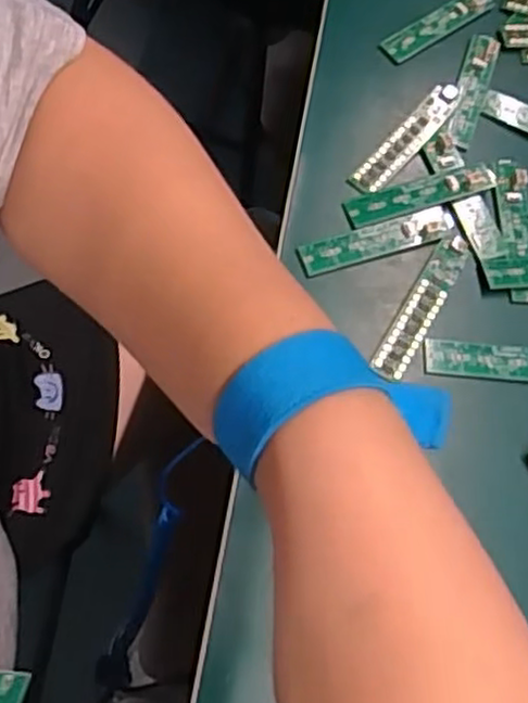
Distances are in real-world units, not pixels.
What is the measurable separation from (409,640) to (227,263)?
0.342 feet

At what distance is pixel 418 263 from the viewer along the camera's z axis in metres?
0.399

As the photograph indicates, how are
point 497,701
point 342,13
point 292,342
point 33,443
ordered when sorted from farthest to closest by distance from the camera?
point 33,443, point 342,13, point 292,342, point 497,701

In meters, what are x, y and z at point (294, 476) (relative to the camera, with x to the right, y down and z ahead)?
(0.006, 0.027, 0.169)

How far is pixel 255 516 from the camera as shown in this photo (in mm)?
357

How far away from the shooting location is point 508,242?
16.03 inches

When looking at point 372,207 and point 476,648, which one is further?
point 372,207

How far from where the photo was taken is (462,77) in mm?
439

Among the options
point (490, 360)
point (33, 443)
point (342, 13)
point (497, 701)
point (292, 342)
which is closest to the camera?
point (497, 701)

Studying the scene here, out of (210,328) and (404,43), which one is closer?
(210,328)

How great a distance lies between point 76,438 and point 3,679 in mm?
317

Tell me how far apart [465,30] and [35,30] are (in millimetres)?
307

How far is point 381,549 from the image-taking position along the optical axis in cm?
15.7

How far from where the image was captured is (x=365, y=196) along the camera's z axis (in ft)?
1.329

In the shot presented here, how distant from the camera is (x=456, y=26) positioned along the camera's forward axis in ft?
1.493

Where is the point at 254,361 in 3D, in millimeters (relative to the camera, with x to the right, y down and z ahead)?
(-2, 2, 184)

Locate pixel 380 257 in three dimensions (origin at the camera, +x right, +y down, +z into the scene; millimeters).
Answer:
(60, -49, 397)

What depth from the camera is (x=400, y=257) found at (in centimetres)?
39.9

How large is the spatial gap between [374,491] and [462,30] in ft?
1.245

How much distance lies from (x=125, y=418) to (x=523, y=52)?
0.355 metres

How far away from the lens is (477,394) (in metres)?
0.380

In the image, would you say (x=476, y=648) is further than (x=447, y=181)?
No

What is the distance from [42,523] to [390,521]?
42.2 cm
